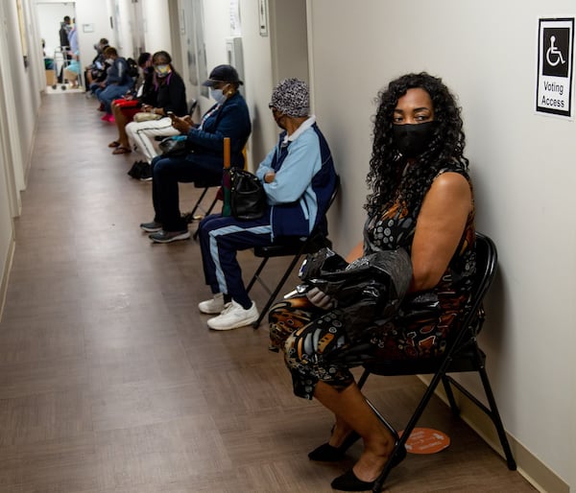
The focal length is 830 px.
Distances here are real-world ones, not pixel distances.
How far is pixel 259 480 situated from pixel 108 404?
3.39 feet

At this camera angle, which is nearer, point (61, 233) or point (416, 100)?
point (416, 100)

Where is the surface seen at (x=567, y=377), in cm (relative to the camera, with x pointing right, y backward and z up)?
(91, -268, -43)

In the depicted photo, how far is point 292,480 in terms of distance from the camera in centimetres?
311

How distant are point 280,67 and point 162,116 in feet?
11.7

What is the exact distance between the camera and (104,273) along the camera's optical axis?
5.88 metres

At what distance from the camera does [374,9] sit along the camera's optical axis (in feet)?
13.2

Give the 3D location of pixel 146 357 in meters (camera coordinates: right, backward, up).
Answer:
(-0.75, -4.37, -0.59)

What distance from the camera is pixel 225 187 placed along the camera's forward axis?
15.7 ft

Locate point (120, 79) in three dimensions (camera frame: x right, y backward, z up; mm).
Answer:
(-2763, -13641, 2763)

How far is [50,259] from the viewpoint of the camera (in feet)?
20.5

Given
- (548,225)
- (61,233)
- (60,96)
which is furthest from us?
(60,96)

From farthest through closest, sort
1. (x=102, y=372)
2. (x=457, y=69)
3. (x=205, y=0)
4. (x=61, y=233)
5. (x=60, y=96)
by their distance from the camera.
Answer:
(x=60, y=96) > (x=205, y=0) > (x=61, y=233) > (x=102, y=372) > (x=457, y=69)

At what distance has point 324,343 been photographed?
289 centimetres

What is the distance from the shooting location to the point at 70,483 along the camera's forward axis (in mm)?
3168

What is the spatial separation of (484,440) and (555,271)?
36.4 inches

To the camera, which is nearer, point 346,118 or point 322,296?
point 322,296

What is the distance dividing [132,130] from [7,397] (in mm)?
5530

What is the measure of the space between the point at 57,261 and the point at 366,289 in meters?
3.97

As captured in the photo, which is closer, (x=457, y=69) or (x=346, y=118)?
(x=457, y=69)

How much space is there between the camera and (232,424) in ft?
11.7

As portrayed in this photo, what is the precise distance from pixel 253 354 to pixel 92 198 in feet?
15.0

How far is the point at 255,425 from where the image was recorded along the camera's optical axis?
3549 mm
